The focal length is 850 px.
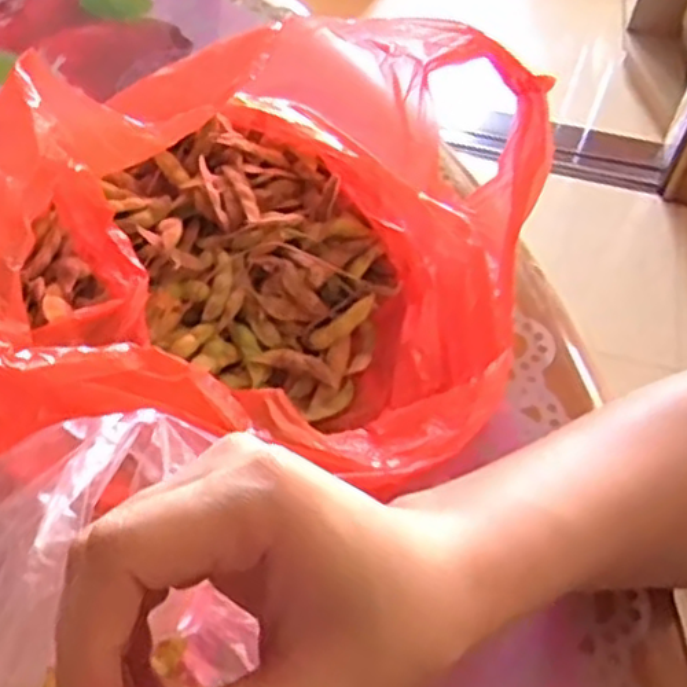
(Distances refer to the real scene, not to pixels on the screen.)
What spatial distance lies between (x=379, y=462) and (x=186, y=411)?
0.259 feet

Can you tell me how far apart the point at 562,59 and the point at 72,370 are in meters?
2.054

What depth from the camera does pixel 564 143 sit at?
1657 millimetres

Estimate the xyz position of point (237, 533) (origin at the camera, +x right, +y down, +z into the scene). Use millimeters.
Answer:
(-26, 43, 201)

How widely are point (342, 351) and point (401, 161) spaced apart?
0.385 feet

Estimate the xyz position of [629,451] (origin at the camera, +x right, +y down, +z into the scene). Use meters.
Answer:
(0.097, 0.035, 0.319)

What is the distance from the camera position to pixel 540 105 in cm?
39.5

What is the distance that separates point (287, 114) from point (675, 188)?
1.253 m

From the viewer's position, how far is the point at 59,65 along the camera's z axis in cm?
51.3

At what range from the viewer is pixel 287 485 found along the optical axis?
0.676ft

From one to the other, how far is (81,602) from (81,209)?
205 mm

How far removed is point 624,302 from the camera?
54.99 inches

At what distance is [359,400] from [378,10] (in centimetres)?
182.9

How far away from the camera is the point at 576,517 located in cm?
27.9

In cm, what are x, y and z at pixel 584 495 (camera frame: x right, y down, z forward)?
(7.3, 4.5, 28.7)

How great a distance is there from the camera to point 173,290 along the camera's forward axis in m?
0.385

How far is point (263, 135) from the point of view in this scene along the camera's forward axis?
44.2cm

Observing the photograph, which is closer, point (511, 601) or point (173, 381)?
point (511, 601)

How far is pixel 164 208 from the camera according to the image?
40.6cm
